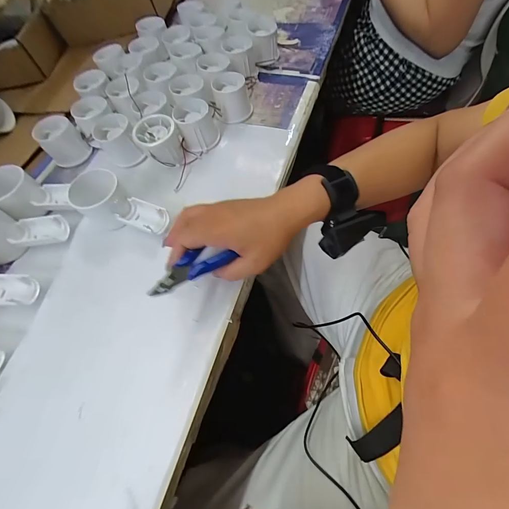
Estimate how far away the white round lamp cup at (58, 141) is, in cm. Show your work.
Opposite edges: (41, 119), (82, 164)
True span ≈ 8.8 cm
Span in pixels = √((82 - 41)² + (164 - 119)²) = 61 px
Focal length ≈ 300 px
Depth = focal length × true span / span in pixels = 300 × 8.8 / 61 = 43.3 cm
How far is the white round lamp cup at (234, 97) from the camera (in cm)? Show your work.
Opposite edges: (224, 71), (238, 123)
True span ≈ 8.1 cm
Span in pixels = √((238 - 224)² + (123 - 71)²) = 54 px
Depth = focal length × true span / span in pixels = 300 × 8.1 / 54 = 45.0 cm
